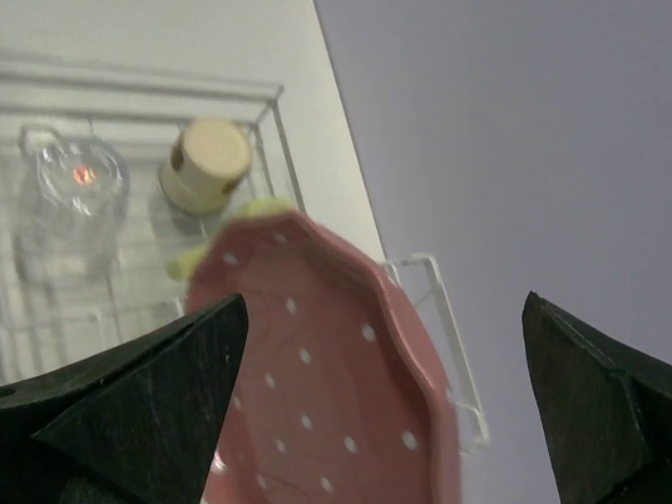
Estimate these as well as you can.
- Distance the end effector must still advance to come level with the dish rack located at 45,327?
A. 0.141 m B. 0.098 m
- A
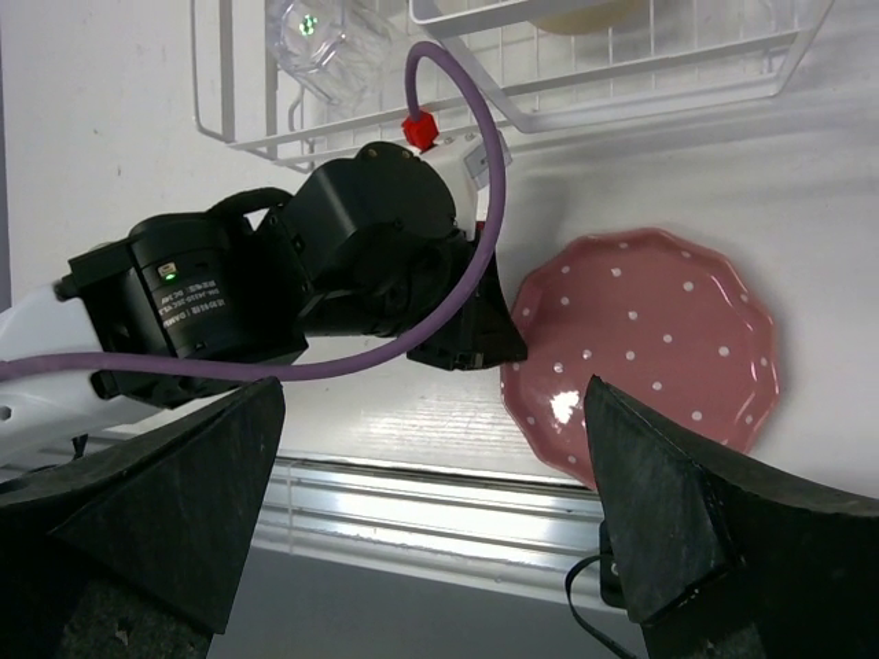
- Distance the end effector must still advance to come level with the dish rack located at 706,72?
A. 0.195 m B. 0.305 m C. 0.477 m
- B
